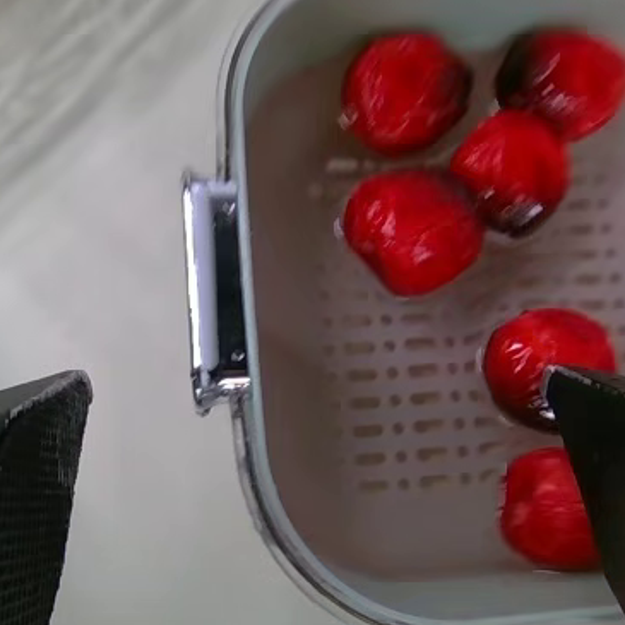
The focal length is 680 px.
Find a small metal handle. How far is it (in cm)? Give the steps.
Location: (218, 377)
Endpoints: (209, 179), (221, 399)
Apparent size = √((221 − 209)² + (399 − 179)²) = 220 px
Actual size ≈ 4.4 cm
Distance from the camera = focal length × actual size ÷ apparent size = 680 × 4.4 ÷ 220 = 13.6 cm
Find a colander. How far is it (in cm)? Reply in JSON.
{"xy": [374, 446], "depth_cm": 18.2}
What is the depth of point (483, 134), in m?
0.17
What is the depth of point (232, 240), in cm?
13.5
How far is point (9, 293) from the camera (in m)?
0.21
